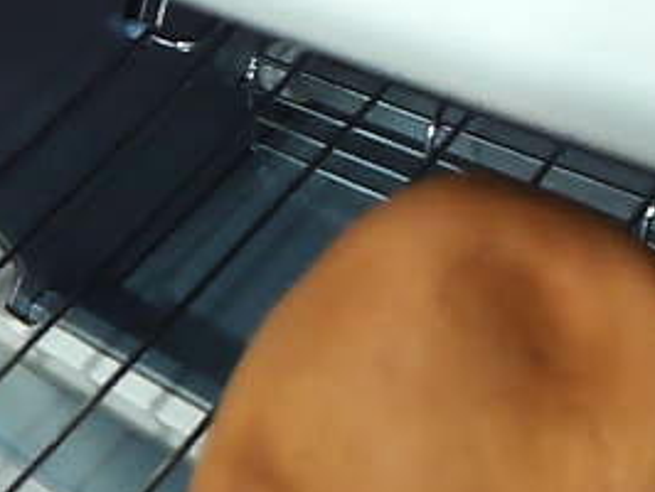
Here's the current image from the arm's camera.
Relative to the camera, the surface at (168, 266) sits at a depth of 33 centimetres.
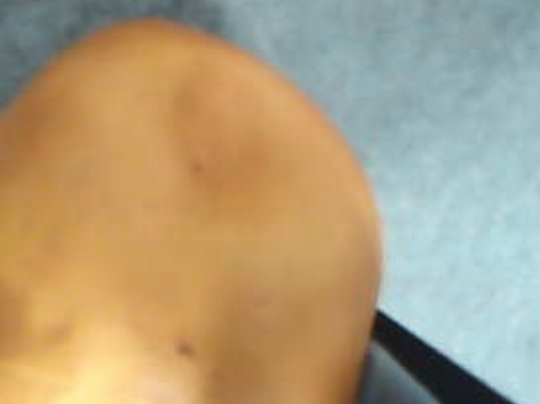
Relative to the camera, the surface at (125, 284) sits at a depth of 9 centimetres.
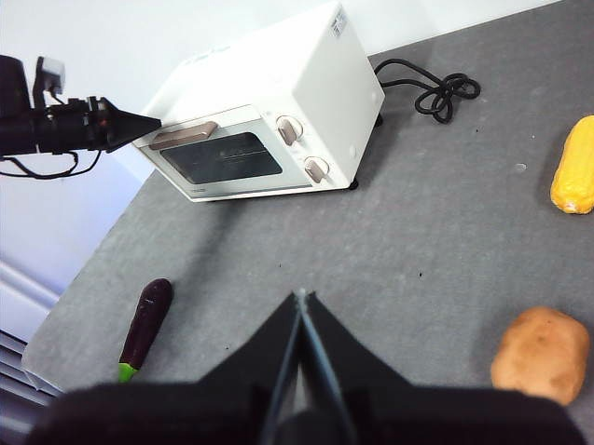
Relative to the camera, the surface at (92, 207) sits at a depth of 152 centimetres.
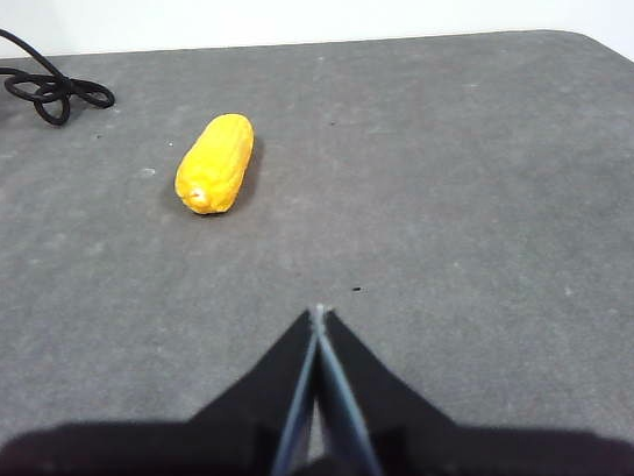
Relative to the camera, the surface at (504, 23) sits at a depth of 74 centimetres.
